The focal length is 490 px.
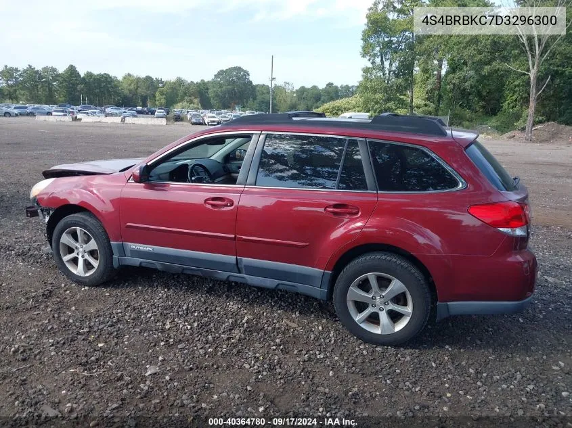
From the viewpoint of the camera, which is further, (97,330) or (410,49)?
(410,49)

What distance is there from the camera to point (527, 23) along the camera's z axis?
32875 millimetres

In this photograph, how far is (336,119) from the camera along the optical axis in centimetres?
433

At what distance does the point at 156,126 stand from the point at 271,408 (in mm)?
47375

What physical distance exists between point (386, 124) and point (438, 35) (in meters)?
41.1

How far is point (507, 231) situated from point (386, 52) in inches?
1639

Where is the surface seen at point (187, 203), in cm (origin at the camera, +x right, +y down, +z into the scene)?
(-88, -10, 436)

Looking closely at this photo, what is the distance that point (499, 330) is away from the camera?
4.20 metres

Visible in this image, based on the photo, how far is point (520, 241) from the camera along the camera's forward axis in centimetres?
357

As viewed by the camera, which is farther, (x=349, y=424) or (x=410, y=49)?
(x=410, y=49)

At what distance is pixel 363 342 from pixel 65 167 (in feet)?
11.8

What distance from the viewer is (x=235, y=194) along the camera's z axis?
4.22m

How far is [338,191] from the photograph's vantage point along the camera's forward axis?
3.90m

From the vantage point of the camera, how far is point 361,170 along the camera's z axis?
3900mm

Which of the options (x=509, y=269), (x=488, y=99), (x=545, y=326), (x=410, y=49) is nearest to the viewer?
(x=509, y=269)

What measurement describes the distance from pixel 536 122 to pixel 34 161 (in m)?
42.2

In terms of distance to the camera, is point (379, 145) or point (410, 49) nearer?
point (379, 145)

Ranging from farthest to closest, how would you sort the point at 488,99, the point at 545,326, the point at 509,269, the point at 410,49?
1. the point at 488,99
2. the point at 410,49
3. the point at 545,326
4. the point at 509,269

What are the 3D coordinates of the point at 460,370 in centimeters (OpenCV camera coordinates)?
(128, 115, 356)

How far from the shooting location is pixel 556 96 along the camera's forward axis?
43969 mm

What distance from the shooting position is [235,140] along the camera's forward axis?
4984 millimetres

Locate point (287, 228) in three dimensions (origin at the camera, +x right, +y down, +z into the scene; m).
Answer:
(0.01, 0.12, 4.00)

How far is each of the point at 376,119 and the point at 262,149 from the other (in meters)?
1.01
